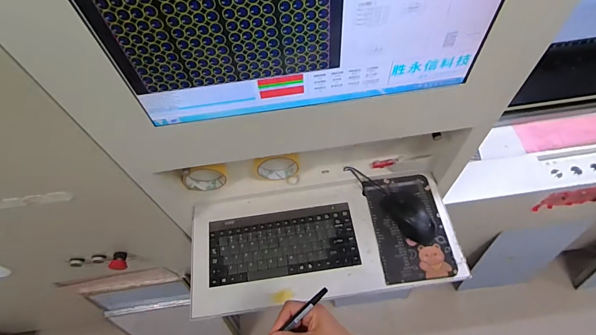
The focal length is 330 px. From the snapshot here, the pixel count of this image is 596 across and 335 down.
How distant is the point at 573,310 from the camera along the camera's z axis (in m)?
1.346

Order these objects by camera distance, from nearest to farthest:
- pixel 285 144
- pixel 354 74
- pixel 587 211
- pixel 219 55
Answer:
1. pixel 219 55
2. pixel 354 74
3. pixel 285 144
4. pixel 587 211

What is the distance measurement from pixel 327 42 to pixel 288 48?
0.138ft

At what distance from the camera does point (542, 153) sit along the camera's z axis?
0.837 metres

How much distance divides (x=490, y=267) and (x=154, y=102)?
131.4 centimetres

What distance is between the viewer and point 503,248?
1.199 metres

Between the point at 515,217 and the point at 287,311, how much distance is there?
1.013 m

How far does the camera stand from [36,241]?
1.181 m

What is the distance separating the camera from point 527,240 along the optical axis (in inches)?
44.51

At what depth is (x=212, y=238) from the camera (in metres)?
0.647

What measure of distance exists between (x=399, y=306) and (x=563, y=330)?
2.251ft

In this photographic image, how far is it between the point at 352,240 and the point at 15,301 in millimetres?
1311

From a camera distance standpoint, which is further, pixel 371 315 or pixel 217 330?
pixel 371 315

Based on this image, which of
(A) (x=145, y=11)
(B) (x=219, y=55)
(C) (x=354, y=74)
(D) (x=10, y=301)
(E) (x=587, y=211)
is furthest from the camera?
(D) (x=10, y=301)

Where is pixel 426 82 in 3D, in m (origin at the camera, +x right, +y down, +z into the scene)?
(0.166, -0.110, 0.432)

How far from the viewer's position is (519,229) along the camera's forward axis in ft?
3.690

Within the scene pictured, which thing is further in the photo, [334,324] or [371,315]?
[371,315]

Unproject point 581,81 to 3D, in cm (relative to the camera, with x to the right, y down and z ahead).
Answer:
(88.2, -26.7, 104.2)

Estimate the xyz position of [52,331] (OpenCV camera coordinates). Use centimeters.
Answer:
(-95.4, 63.9, 130.4)

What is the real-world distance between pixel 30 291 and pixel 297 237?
1.199 m

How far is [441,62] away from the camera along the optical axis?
1.330 ft

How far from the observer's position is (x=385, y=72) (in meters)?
0.410

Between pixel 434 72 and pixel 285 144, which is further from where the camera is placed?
pixel 285 144
